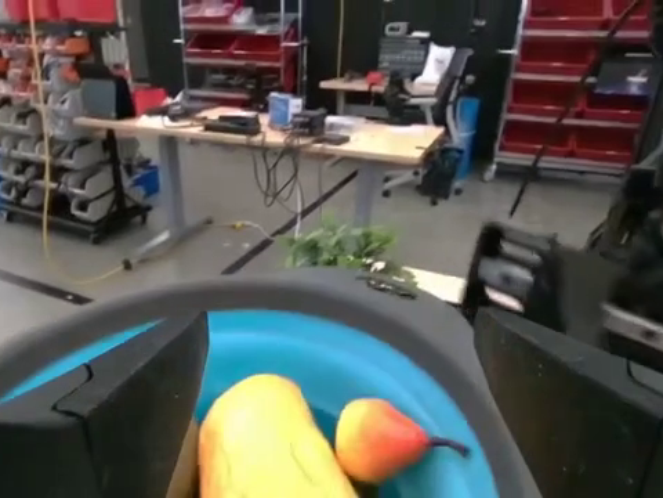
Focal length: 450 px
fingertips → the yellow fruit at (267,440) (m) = 0.078
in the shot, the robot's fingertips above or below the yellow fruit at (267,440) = above
